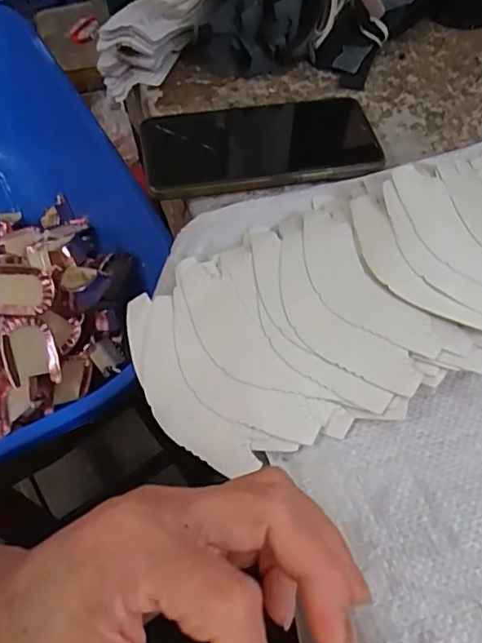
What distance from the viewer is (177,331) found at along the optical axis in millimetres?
313

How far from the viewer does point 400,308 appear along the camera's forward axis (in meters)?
0.294

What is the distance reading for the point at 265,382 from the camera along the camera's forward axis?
0.287 m

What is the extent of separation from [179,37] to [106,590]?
1.425 feet

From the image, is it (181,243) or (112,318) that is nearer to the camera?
(181,243)

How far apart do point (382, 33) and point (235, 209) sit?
24.1 cm

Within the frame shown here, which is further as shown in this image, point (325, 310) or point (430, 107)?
point (430, 107)

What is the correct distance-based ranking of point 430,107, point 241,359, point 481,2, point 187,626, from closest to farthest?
point 187,626 < point 241,359 < point 430,107 < point 481,2

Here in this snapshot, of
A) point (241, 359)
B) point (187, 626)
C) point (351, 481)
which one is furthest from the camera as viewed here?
point (241, 359)

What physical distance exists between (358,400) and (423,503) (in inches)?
2.21

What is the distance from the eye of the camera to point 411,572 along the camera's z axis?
0.788 feet

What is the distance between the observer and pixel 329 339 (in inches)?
11.38

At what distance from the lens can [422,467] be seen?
263mm

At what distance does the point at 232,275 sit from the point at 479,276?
0.449ft

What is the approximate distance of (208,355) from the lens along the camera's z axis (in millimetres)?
301

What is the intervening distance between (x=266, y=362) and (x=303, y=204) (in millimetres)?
120

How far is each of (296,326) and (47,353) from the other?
232mm

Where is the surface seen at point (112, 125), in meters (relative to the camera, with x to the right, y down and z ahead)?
(-0.246, -0.378, 1.054)

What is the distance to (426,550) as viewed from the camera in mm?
244

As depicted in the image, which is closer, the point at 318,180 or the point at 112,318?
the point at 318,180

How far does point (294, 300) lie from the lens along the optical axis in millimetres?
302

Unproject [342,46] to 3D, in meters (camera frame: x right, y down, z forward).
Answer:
(0.085, -0.232, 0.455)

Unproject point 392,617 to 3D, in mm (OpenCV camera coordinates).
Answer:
(64, 125, 233)
